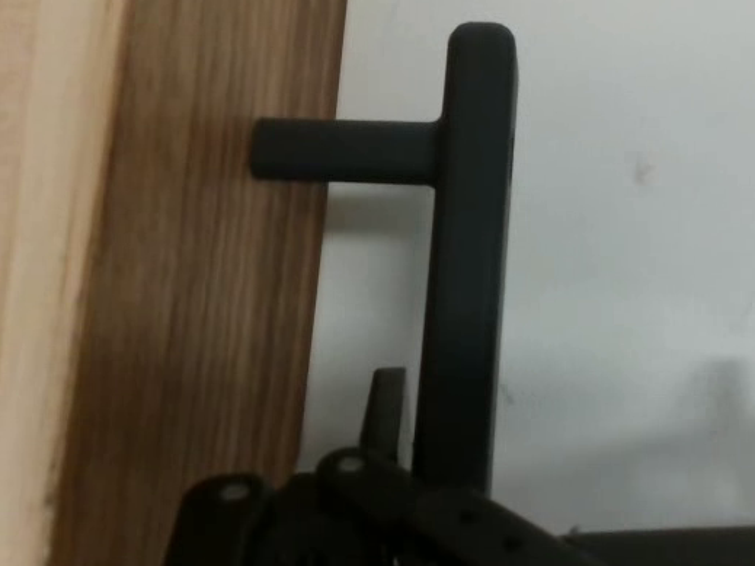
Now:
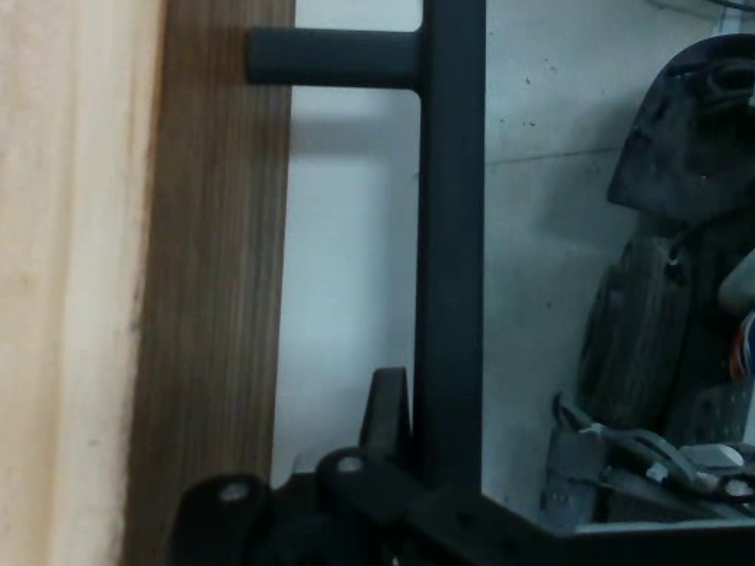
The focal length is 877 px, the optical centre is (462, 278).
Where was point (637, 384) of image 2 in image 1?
out of view
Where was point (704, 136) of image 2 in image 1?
out of view
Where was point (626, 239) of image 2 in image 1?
out of view
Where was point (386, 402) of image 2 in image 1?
on the gripper
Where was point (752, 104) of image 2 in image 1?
out of view
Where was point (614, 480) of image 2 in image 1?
out of view
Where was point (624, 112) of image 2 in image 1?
out of view
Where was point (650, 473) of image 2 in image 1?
out of view
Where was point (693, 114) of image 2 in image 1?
out of view
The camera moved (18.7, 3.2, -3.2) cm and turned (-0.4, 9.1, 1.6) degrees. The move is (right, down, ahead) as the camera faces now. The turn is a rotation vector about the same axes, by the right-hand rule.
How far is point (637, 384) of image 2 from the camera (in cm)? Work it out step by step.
Same point in image 1: out of view, so can't triangulate
Estimated depth ≈ 64.7 cm
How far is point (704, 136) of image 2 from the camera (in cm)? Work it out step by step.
Same point in image 1: out of view, so can't triangulate
Estimated depth ≈ 69.1 cm
